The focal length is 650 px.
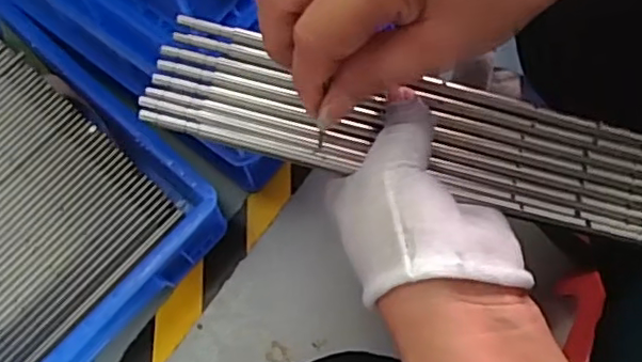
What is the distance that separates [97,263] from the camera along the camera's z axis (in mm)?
688

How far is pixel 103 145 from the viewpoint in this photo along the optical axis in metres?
0.719

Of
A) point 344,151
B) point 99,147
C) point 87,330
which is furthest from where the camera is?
point 99,147

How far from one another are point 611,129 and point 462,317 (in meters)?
0.142

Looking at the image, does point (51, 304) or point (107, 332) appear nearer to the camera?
point (107, 332)

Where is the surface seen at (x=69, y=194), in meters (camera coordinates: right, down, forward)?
(-0.276, 0.015, 0.706)

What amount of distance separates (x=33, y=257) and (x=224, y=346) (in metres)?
0.224

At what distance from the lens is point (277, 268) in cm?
71.0

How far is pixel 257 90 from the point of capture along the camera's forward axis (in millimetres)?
319

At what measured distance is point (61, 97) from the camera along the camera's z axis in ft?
2.368

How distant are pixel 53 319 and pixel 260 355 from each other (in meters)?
0.215

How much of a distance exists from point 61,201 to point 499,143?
53.5 centimetres

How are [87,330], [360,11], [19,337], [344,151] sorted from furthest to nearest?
1. [19,337]
2. [87,330]
3. [344,151]
4. [360,11]

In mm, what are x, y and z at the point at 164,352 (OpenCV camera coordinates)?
(-164, 181, 681)

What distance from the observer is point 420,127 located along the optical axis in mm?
292

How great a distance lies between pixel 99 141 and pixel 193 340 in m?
0.243

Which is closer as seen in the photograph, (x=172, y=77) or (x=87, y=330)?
(x=172, y=77)

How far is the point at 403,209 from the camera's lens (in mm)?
263

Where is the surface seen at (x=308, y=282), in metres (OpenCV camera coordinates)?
(-0.013, 0.110, 0.706)

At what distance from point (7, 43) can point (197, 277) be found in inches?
14.22

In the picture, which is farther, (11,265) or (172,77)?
(11,265)

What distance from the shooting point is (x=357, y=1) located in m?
0.233

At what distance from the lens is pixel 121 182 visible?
713 mm
